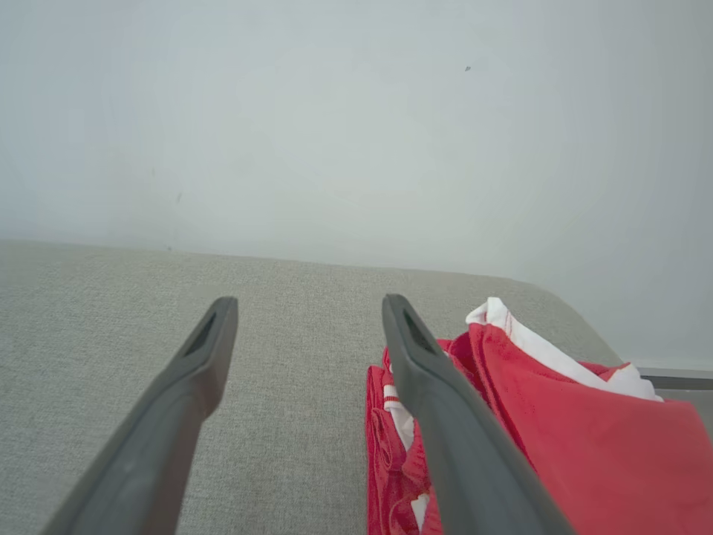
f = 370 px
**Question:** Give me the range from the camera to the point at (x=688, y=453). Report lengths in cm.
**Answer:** 17.4 cm.

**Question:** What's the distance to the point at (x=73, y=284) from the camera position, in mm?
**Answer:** 305 mm.

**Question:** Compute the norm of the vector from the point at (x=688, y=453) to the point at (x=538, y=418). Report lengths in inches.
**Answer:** 3.5 in.

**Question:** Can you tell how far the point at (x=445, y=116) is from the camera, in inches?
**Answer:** 20.1 in.

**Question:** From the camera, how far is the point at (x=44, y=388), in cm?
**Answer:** 20.8 cm.

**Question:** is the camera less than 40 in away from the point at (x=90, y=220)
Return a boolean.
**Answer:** True

